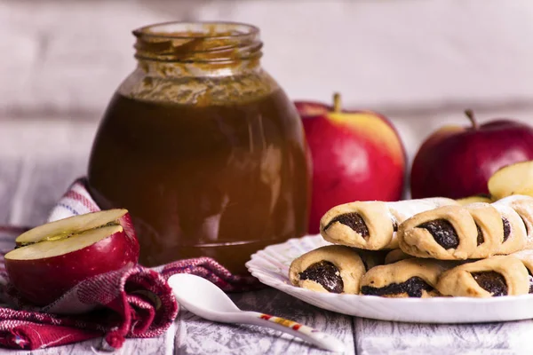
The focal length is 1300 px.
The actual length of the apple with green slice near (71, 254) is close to 6.9cm.
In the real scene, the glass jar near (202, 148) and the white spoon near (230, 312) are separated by 11.5cm, point to point.
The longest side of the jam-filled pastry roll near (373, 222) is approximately 7.0cm.
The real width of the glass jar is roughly 12.5cm.
